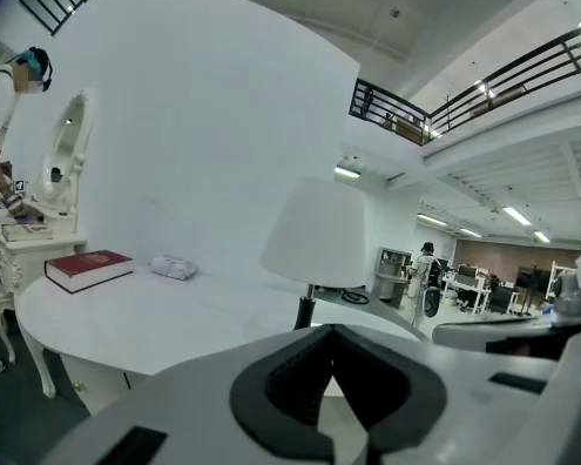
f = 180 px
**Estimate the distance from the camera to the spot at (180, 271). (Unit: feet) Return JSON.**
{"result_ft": 2.1}

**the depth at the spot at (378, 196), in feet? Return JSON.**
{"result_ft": 11.7}

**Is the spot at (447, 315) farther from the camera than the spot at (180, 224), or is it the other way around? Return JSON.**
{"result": "spot at (447, 315)"}

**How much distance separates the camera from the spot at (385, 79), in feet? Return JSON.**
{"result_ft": 12.5}

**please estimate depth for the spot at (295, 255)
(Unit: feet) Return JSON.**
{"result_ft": 0.9}

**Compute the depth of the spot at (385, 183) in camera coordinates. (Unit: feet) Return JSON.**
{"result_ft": 11.7}

